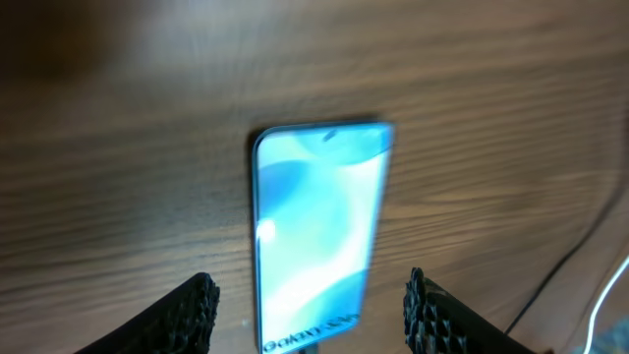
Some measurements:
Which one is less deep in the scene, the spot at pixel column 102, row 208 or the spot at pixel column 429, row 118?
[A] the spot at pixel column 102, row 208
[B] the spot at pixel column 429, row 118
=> [A] the spot at pixel column 102, row 208
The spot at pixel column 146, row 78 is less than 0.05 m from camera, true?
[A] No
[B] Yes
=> [A] No
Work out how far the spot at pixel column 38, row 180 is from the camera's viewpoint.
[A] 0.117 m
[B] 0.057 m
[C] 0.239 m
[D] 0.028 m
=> [A] 0.117 m
